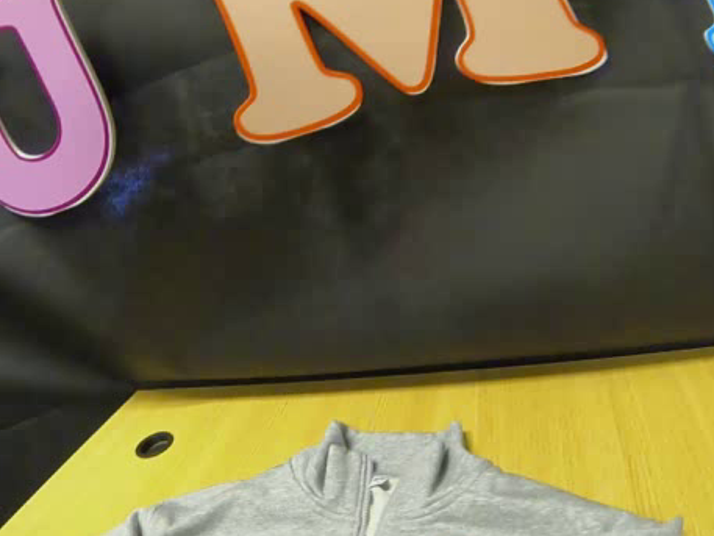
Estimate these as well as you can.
<question>Looking at this photo, would you say point (677,486) is nearer to the camera than point (275,91)?
[A] No
[B] Yes</question>
<answer>B</answer>
<question>Work out how far point (199,430) is from the camera's viewpoint.
[A] 0.57 meters
[B] 0.30 meters</question>
<answer>A</answer>
<question>Depth reading at point (66,332)?
[A] 0.59 meters
[B] 0.28 meters</question>
<answer>A</answer>
<question>Determine the distance from point (275,91) to point (642,510).
[A] 1.15 meters
[B] 0.53 meters</question>
<answer>B</answer>
<question>What is the distance between point (427,133) and point (413,519), measured point to point?
[A] 0.39 meters
[B] 0.78 meters
[C] 0.55 meters</question>
<answer>A</answer>
<question>Is point (427,133) in excess of 0.7 meters from the lens?
[A] No
[B] Yes</question>
<answer>A</answer>
<question>Is point (413,519) less than 0.18 meters away from where the picture was taken?
[A] Yes
[B] No</question>
<answer>B</answer>
<question>how far away is point (199,430) from point (677,486)
[A] 0.53 meters
[B] 0.35 meters</question>
<answer>A</answer>
